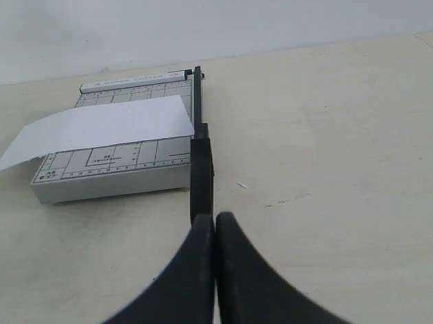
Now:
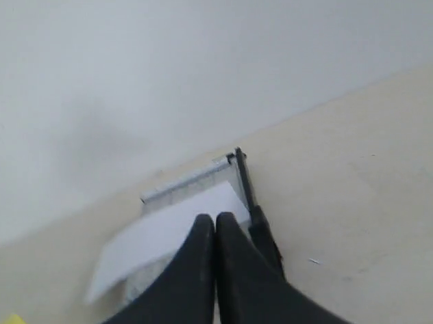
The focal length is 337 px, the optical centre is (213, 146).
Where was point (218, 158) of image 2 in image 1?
[175, 71]
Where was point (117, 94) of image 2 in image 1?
out of view
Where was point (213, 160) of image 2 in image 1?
[169, 72]
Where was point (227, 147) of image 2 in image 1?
[187, 64]
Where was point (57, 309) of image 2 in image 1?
out of view
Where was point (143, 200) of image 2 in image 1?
[82, 91]
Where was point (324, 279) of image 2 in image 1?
[246, 203]
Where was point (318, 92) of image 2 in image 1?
[293, 34]
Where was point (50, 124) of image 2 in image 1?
out of view
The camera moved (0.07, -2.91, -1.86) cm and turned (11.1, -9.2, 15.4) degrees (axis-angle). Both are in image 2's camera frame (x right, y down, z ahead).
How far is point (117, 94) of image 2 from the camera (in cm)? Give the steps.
Match in image 1: out of view, so can't triangulate
Depth ≈ 65.7 cm
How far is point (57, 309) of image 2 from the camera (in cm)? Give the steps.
Match in image 1: out of view, so can't triangulate
Depth ≈ 50.7 cm
